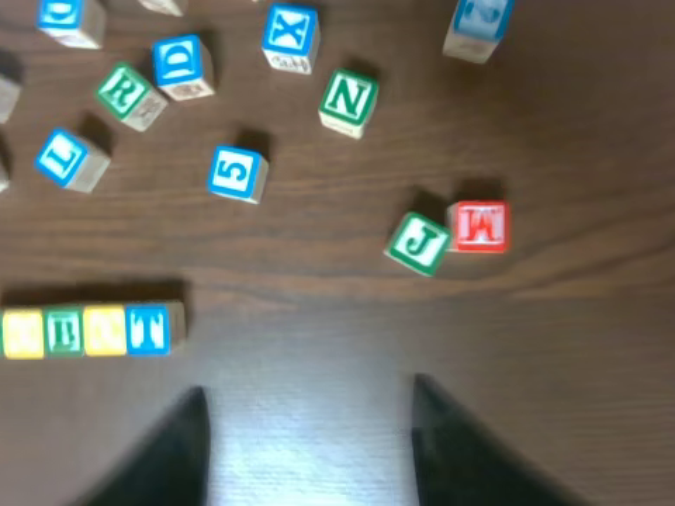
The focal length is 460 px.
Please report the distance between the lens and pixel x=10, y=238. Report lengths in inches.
Its depth is about 12.8 in.
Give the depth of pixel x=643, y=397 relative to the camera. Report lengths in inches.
Close to 12.1 in.
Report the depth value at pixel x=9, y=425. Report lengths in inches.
Depth: 12.8 in.
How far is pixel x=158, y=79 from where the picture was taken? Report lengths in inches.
Around 11.4 in.
